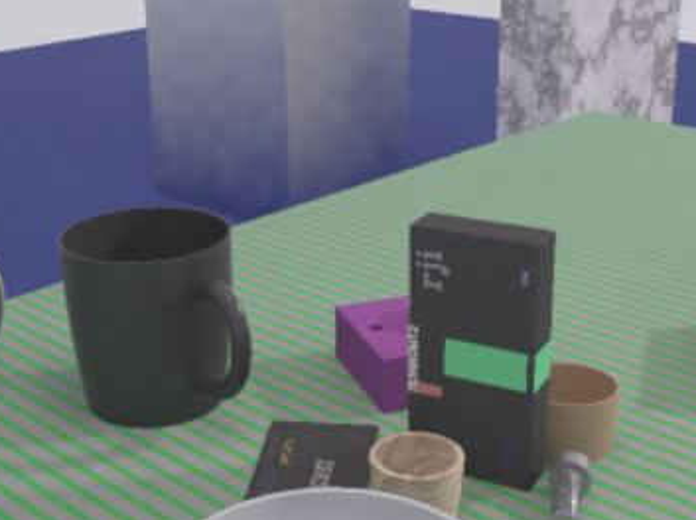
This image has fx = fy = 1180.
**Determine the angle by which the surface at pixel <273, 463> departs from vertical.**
90°.

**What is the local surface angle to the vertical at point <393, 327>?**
89°.

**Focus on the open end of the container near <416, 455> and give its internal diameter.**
3.5cm.

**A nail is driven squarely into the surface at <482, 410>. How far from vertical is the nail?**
90°.

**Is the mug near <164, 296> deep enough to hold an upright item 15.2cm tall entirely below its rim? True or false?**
False.

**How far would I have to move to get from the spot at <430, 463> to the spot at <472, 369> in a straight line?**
4.5cm.

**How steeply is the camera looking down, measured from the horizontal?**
21°.

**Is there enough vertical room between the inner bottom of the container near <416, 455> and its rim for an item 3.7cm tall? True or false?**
False.

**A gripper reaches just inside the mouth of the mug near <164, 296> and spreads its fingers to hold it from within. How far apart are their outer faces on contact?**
8.4cm.

